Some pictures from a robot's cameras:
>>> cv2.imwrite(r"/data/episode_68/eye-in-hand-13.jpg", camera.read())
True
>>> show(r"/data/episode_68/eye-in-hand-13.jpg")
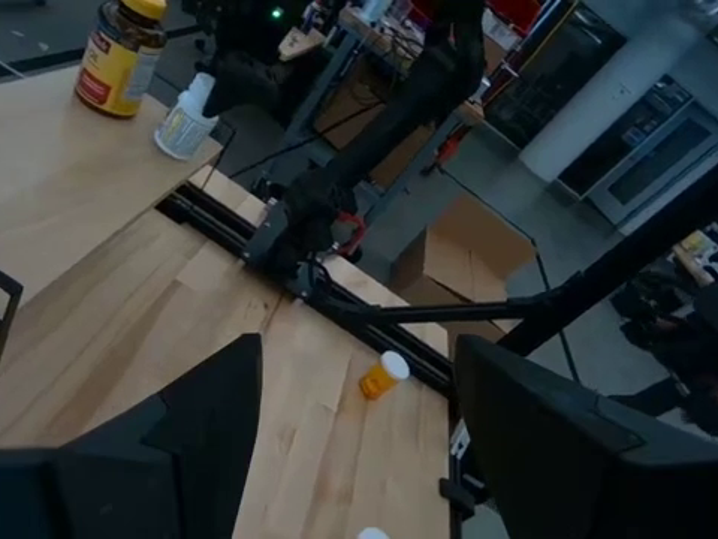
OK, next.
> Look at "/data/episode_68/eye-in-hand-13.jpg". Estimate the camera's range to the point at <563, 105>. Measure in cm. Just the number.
568.1
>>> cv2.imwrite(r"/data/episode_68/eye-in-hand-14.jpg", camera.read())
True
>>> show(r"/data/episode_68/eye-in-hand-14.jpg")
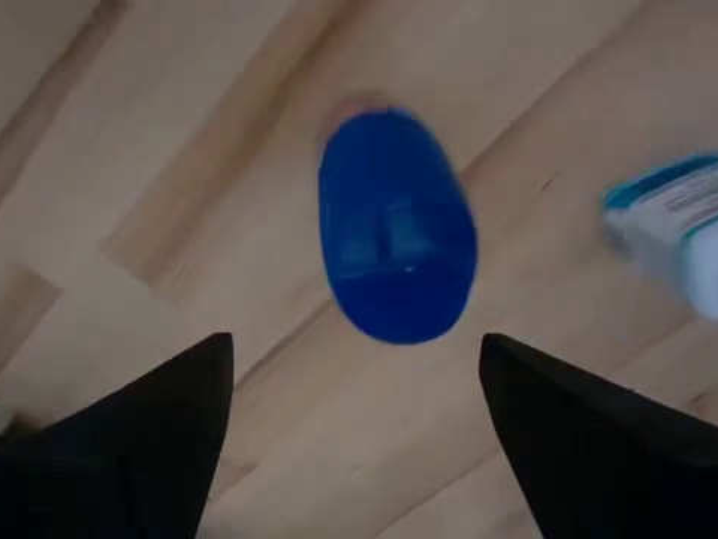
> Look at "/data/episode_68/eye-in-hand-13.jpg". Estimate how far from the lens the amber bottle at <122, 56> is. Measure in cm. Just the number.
49.2
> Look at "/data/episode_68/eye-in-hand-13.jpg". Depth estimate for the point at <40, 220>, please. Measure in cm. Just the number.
37.8
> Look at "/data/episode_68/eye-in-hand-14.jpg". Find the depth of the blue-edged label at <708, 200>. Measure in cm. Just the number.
18.0
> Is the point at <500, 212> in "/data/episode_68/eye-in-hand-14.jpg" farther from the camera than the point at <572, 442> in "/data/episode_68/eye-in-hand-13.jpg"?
Yes.
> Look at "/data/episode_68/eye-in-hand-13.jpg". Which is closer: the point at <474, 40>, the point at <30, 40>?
point at <474, 40>
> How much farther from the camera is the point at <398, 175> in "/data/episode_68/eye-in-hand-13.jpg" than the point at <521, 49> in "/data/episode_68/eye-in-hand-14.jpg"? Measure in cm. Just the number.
254.3
